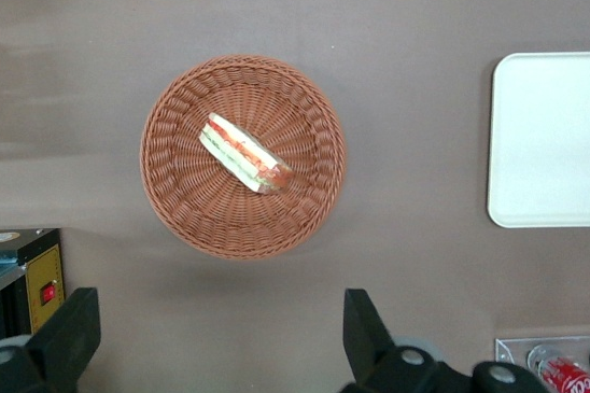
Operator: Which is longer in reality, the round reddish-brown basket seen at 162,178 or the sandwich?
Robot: the round reddish-brown basket
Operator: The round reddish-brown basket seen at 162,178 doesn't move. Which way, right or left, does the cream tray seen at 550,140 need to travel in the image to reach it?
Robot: left
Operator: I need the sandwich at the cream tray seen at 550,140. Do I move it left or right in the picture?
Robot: right
